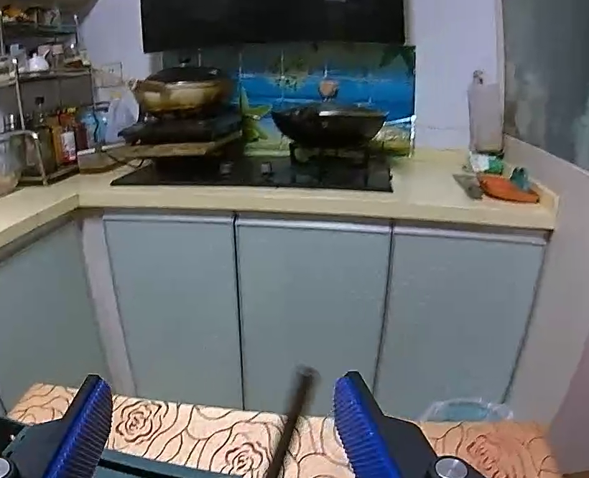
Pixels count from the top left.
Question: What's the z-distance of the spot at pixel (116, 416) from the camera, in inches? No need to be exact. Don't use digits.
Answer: eighteen inches

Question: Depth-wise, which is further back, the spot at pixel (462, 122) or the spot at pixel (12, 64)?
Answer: the spot at pixel (462, 122)

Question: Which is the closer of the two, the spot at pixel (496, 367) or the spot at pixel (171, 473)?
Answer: the spot at pixel (171, 473)

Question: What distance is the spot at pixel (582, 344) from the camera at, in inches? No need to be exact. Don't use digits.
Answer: twenty-eight inches

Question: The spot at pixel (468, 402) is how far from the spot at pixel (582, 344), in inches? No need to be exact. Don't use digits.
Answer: eighteen inches

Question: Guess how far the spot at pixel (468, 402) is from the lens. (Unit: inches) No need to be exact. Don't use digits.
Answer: forty-three inches

